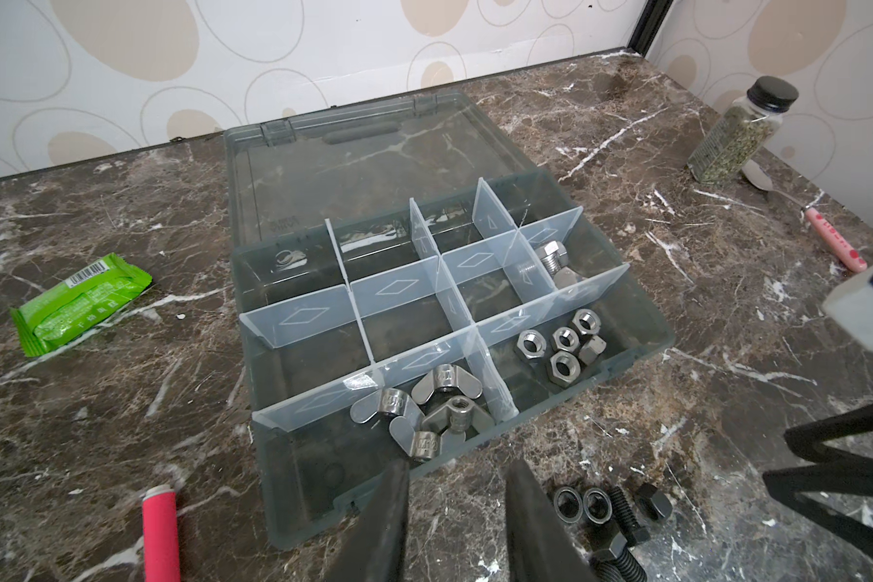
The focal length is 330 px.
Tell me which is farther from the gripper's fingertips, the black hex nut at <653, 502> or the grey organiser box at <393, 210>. The grey organiser box
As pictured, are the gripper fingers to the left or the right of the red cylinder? Right
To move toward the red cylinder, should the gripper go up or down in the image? Down
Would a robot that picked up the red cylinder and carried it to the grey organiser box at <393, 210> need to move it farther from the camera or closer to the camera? Farther
